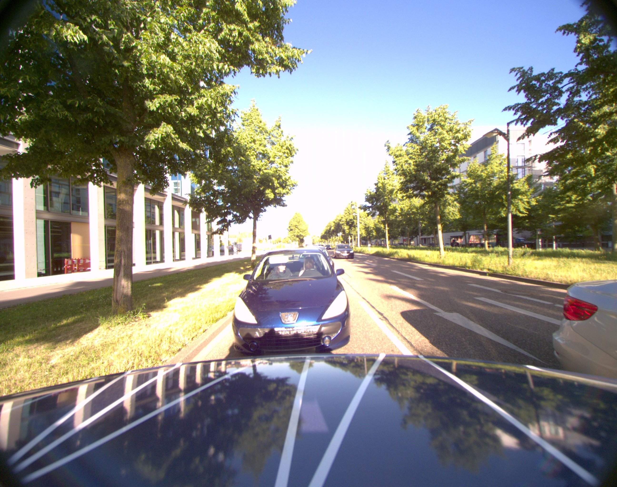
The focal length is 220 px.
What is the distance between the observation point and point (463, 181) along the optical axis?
24405 millimetres

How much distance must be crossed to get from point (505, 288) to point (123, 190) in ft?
36.0

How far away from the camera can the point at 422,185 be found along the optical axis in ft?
44.8

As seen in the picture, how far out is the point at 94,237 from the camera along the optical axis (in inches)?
578

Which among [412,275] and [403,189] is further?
[403,189]

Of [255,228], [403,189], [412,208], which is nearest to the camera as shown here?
[255,228]

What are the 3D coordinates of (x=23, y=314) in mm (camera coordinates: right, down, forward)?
(-7764, 1863, 5882)

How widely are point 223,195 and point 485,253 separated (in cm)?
2479

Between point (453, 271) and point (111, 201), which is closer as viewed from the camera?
point (111, 201)

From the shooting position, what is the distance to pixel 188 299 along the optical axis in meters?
6.81

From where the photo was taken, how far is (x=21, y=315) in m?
5.72

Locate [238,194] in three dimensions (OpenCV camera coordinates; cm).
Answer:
(-395, -282, 1196)

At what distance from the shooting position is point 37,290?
29.2 feet

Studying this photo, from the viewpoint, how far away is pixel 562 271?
750 centimetres

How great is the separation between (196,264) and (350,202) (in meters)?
32.0

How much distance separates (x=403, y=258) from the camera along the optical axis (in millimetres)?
17648

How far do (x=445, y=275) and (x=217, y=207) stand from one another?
13146 millimetres

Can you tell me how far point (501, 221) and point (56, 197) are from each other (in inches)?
2022

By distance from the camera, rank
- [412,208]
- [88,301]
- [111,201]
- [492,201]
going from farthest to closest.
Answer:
[412,208]
[492,201]
[88,301]
[111,201]

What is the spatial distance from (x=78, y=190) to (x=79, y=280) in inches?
362

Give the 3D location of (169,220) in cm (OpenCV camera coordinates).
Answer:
(-1441, -259, 2224)

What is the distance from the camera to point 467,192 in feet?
84.8

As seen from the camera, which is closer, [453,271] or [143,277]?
[453,271]
